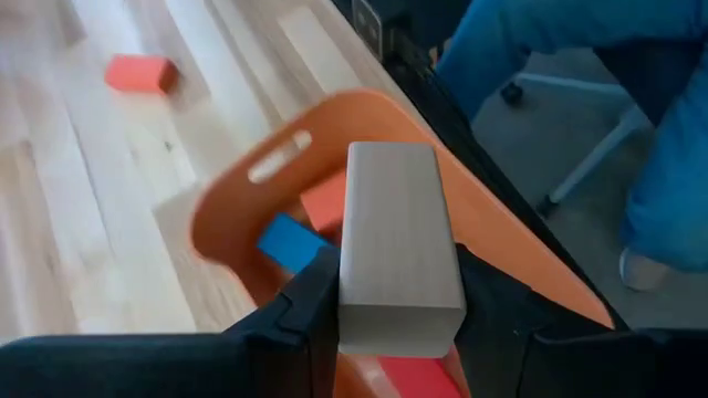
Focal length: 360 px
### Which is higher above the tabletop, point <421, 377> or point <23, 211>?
point <421, 377>

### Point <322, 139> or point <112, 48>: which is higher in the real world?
point <322, 139>

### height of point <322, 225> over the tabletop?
about 3.2 cm

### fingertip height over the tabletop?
about 14.9 cm

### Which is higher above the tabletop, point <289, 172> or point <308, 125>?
point <308, 125>

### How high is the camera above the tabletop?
about 26.0 cm

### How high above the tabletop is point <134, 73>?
about 1.6 cm

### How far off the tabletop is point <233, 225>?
about 5.1 cm

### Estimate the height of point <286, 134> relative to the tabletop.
about 7.5 cm

